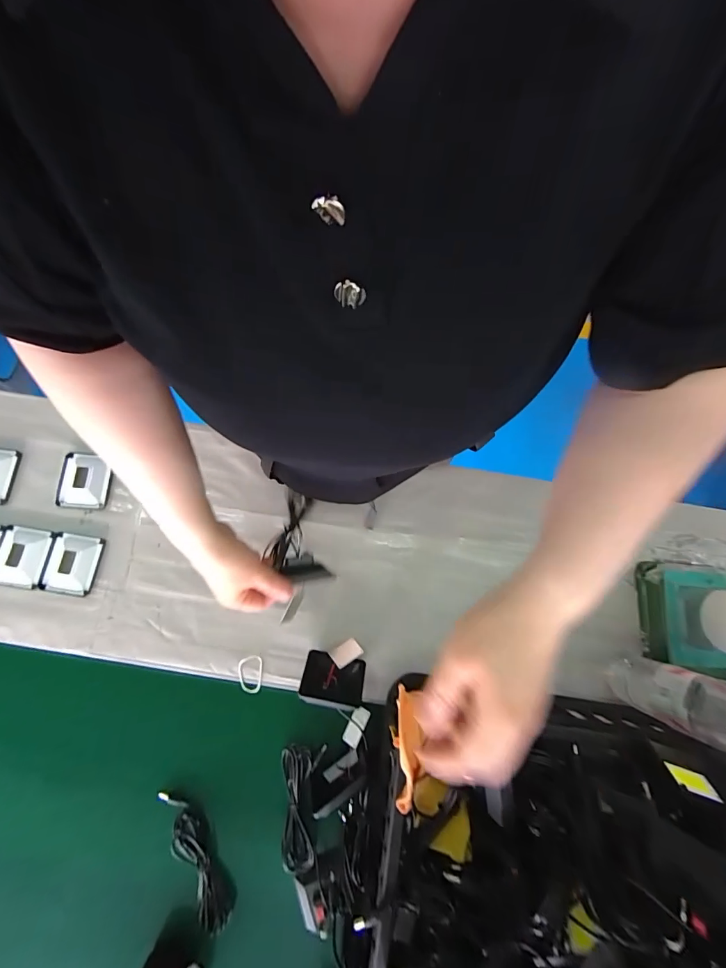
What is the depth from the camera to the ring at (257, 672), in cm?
51.5
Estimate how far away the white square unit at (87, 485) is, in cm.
55.7
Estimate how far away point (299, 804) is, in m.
0.47
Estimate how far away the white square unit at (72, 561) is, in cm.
53.2
